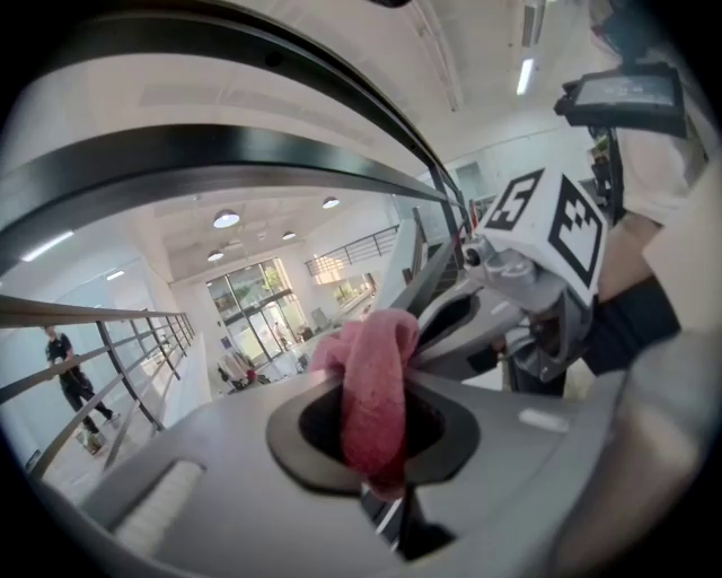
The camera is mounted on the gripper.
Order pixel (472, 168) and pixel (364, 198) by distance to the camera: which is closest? Pixel (472, 168).
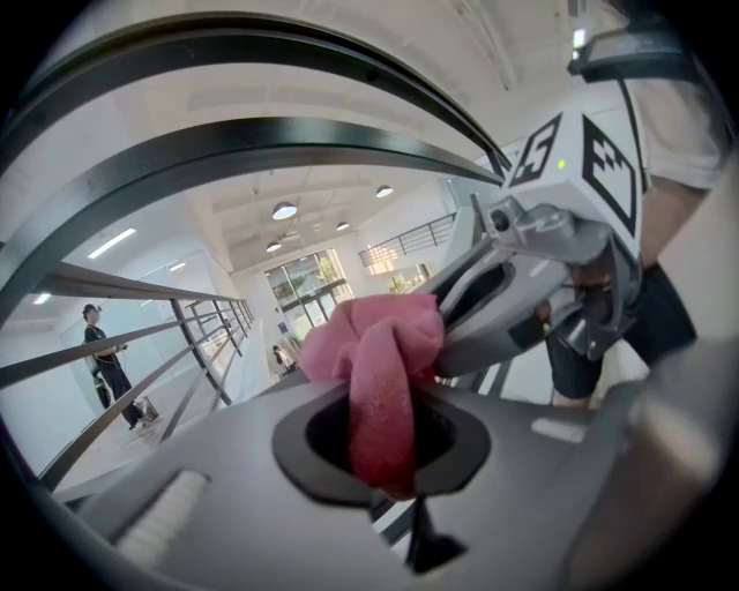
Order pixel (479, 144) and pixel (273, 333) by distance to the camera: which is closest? Pixel (479, 144).
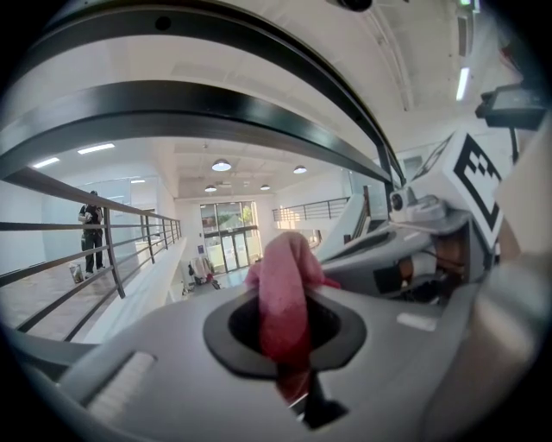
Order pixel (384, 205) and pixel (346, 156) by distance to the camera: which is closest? Pixel (346, 156).
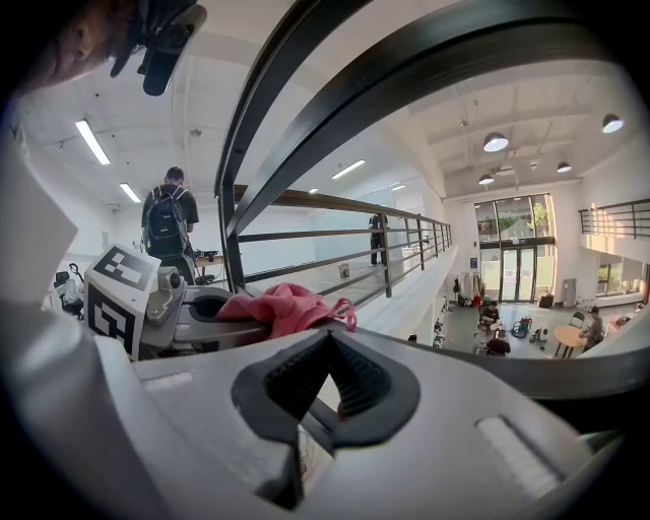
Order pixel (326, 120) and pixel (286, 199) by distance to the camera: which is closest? Pixel (326, 120).
